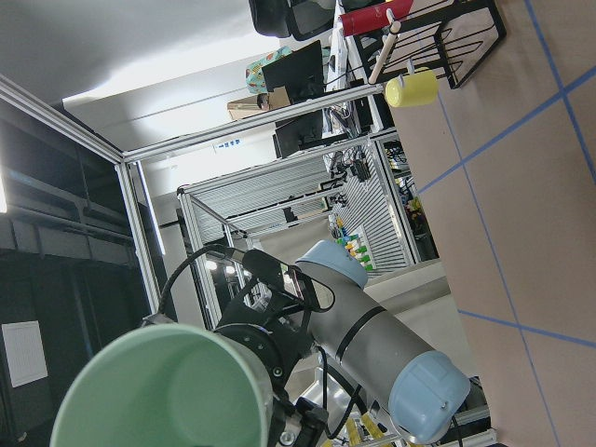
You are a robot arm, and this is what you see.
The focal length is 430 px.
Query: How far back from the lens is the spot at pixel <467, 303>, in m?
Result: 1.274
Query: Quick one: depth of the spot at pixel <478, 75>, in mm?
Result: 843
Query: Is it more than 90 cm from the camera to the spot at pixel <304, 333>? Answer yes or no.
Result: No
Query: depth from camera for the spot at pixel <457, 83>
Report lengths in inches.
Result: 36.1
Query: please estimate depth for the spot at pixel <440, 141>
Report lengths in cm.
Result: 111.9
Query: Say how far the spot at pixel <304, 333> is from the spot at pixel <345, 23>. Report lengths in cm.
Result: 113.1
